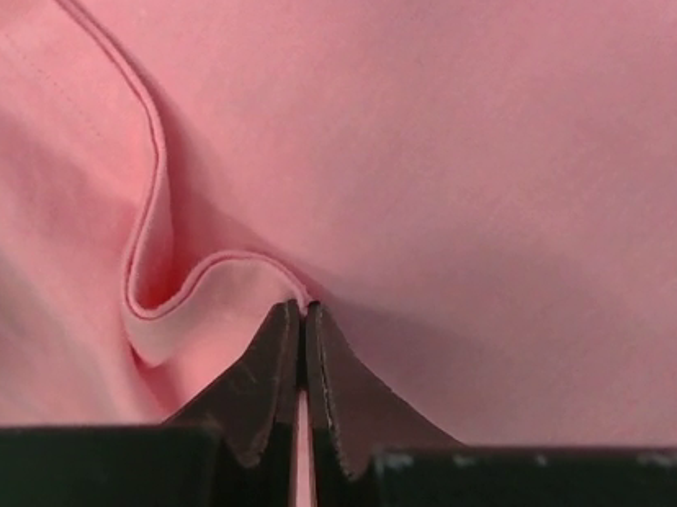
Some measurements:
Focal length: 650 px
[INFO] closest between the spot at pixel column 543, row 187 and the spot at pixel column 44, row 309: the spot at pixel column 543, row 187
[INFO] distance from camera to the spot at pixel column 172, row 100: 15 cm
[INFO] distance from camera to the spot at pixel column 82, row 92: 15 cm
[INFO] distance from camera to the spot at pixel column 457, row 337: 15 cm
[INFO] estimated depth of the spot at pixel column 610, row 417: 14 cm
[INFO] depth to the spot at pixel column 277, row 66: 14 cm
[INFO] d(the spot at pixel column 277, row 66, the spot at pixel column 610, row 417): 10 cm
